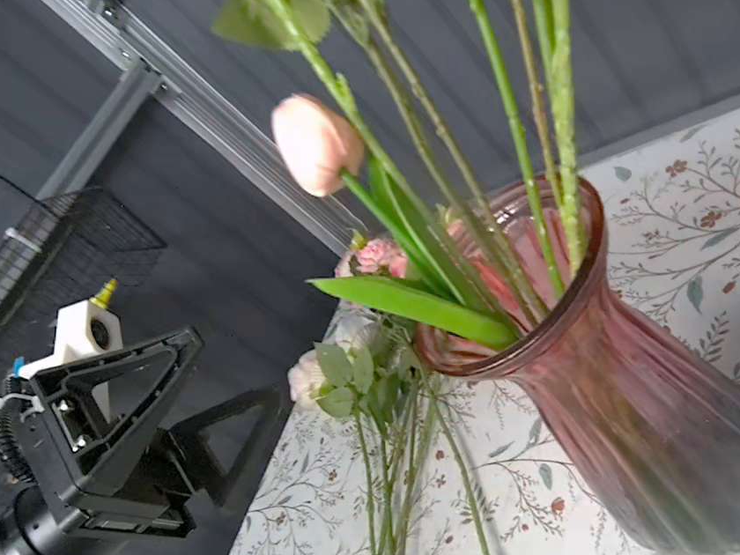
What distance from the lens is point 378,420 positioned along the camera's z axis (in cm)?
60.4

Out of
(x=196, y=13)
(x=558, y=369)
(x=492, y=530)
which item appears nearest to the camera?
(x=558, y=369)

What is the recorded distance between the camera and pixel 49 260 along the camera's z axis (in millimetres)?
705

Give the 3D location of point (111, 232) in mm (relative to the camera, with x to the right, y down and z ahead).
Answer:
(-309, -46, 747)

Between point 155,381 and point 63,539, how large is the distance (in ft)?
0.30

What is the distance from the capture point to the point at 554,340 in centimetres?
22.0

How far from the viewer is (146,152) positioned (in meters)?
0.82

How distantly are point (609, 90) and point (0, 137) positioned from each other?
668mm

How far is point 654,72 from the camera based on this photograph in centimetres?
56.4

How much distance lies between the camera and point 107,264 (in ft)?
2.42

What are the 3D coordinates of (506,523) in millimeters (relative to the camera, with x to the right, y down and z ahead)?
(106, 180, 439)

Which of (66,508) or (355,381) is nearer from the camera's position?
(66,508)

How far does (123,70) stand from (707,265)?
0.72 m

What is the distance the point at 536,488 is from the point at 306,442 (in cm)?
36.6

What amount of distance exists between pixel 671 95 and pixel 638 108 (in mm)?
34

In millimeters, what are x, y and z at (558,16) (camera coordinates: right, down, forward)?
(56, -71, 180)

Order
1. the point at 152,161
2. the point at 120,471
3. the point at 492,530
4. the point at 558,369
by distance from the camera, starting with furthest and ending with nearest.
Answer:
the point at 152,161, the point at 492,530, the point at 120,471, the point at 558,369

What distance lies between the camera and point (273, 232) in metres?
0.91

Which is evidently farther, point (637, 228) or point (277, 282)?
point (277, 282)

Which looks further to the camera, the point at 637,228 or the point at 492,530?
the point at 637,228

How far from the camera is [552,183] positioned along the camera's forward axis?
24.5 cm

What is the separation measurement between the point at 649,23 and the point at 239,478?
1.606 ft

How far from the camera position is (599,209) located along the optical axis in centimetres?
22.4
